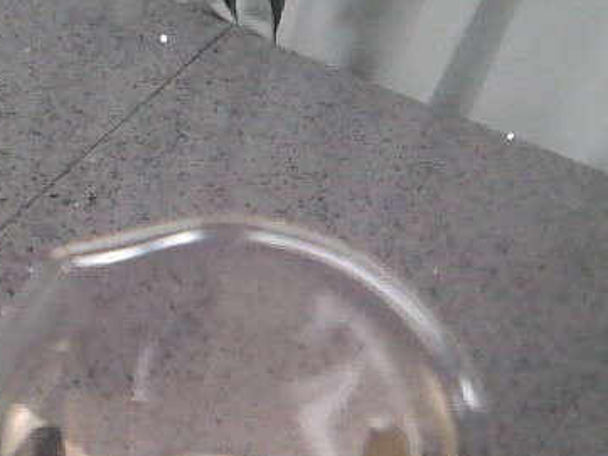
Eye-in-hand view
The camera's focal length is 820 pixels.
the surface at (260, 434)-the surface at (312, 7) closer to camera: surface at (260, 434)
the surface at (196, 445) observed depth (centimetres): 12.2
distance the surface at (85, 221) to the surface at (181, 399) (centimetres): 26.3
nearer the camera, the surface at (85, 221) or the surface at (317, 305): surface at (317, 305)
